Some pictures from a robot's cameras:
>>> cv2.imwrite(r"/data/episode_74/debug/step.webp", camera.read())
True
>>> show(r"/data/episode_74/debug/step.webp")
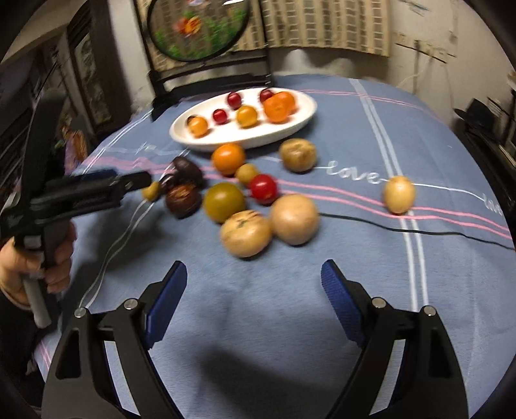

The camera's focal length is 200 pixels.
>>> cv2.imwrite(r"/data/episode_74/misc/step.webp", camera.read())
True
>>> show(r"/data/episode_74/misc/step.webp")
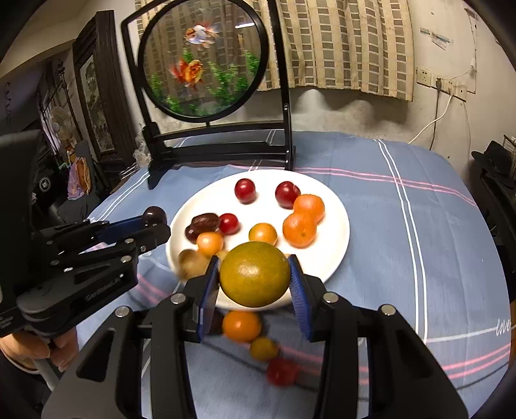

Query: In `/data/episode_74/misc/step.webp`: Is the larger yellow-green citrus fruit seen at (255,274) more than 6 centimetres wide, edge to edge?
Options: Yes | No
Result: No
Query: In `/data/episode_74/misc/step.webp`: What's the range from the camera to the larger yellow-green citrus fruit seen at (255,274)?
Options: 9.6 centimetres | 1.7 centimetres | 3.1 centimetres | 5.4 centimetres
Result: 9.6 centimetres
